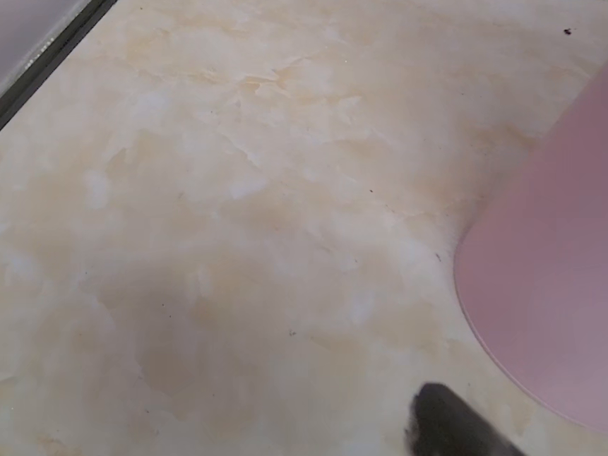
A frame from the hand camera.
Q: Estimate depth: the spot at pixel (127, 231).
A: 9.7 inches
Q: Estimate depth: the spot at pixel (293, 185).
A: 11.2 inches
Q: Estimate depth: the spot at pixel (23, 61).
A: 13.7 inches
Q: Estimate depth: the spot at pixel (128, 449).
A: 7.9 inches
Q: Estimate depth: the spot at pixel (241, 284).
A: 9.7 inches
